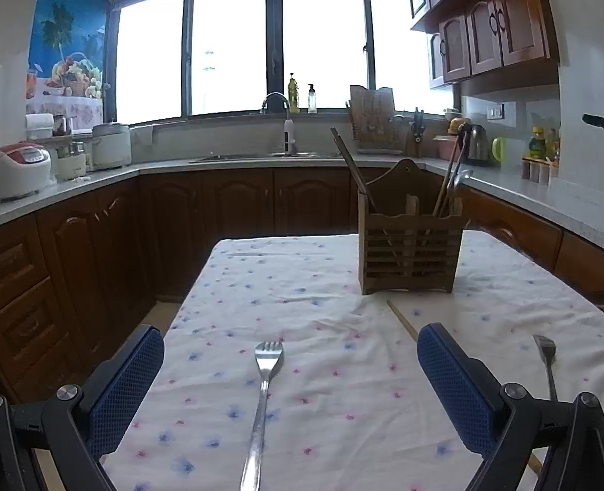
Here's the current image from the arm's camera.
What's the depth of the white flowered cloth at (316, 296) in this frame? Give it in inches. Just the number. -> 16.7
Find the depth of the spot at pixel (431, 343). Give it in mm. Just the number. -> 103
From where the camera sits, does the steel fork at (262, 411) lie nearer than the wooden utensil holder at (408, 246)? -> yes
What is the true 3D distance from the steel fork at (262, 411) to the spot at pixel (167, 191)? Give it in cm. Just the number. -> 133.7
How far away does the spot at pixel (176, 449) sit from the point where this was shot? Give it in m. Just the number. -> 0.191
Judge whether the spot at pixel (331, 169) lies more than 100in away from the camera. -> no
